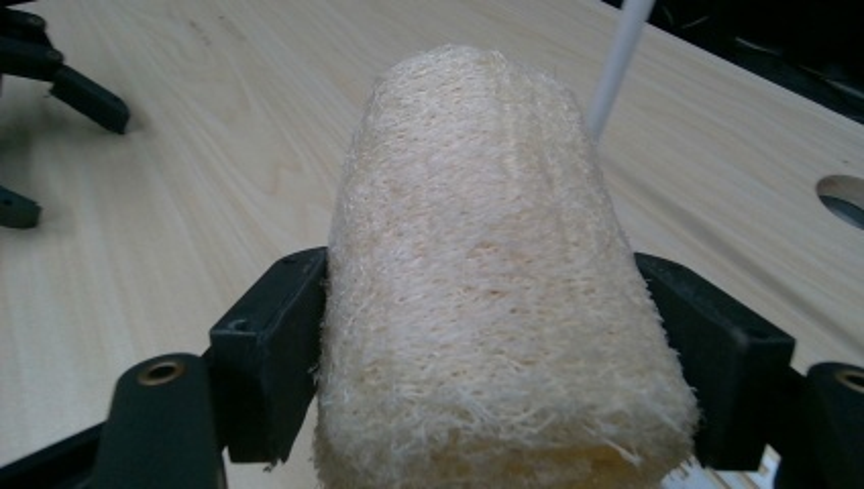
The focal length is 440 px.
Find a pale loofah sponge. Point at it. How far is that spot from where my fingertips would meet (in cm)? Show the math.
Where the fingertips would meet: at (466, 270), depth ≈ 11.2 cm
Pale loofah sponge: at (502, 382), depth ≈ 5.9 cm
Forward = object depth - fingertip depth = 5.9 - 11.2 = -5.3 cm
Right of the fingertips ≈ 0.1 cm
Down from the fingertips ≈ 1.2 cm
Straight-line distance = √(forward² + right² + down²) = √((-5.3)² + 0.1² + 1.2²) = 5.4 cm
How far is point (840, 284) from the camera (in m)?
0.220
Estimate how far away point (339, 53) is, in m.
0.354
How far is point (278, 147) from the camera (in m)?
0.281
